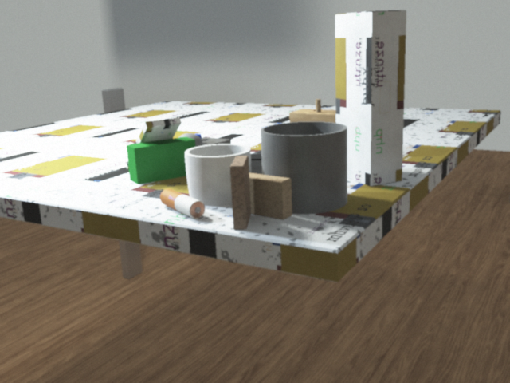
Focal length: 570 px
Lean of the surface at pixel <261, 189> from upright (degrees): 0
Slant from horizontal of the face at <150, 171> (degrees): 90
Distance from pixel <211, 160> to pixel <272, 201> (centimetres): 8.5
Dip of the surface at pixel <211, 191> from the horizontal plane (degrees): 86
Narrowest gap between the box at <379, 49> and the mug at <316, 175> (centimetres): 4.8
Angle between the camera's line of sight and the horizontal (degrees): 16
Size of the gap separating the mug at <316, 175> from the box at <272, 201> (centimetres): 0.4
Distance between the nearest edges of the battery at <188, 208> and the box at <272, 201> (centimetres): 3.2
